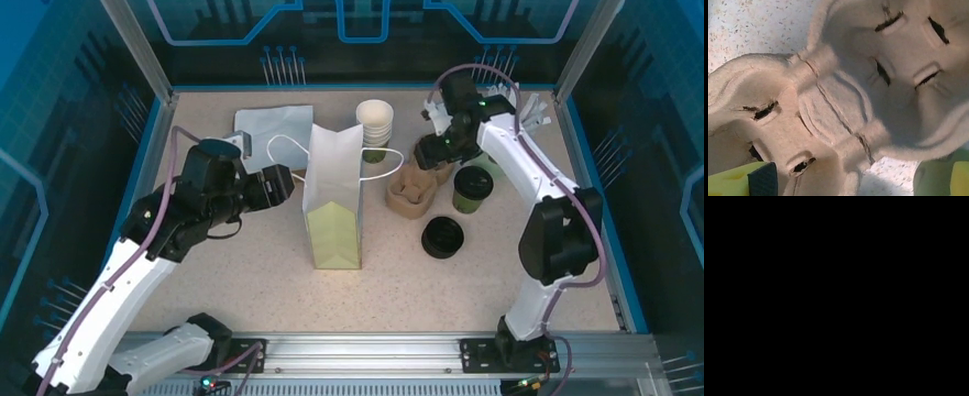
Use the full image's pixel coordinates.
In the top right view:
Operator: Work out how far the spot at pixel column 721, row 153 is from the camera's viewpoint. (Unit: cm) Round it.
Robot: Approx. 18cm
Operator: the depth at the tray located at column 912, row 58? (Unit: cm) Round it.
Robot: Approx. 18cm
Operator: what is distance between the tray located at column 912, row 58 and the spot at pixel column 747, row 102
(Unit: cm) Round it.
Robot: Approx. 11cm
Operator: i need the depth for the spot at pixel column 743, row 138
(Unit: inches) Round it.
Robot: Approx. 8in
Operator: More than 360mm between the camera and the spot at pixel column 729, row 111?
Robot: No
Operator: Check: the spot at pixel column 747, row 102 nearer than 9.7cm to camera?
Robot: No
